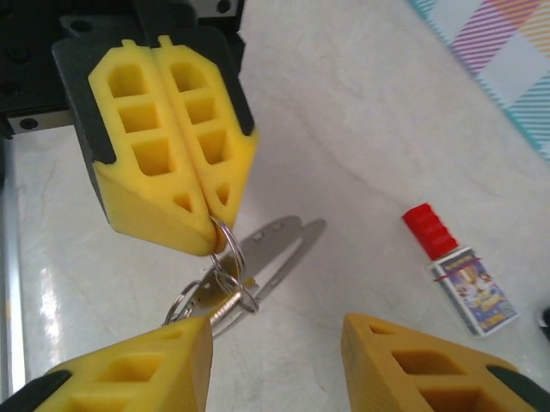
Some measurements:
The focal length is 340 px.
the red block seen at (434, 236) major axis length: 0.06 m.
the red block seen at (434, 236) span across: 0.03 m.
distance from camera to the red block seen at (434, 236): 0.39 m.
